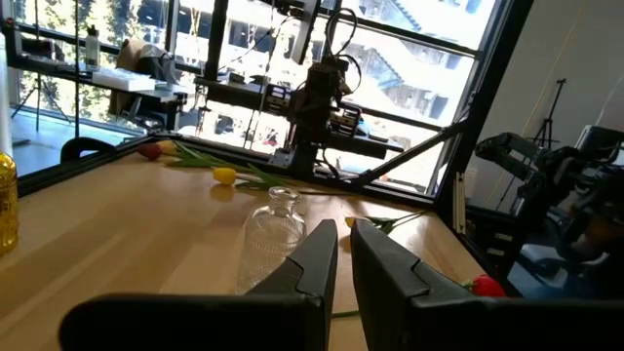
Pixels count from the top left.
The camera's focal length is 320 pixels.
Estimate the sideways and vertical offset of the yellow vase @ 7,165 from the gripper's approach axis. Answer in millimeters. 311 mm to the left, 37 mm down.
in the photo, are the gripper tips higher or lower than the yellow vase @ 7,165 Lower.
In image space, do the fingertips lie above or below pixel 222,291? Above.
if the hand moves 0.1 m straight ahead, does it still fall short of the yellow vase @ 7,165 Yes.
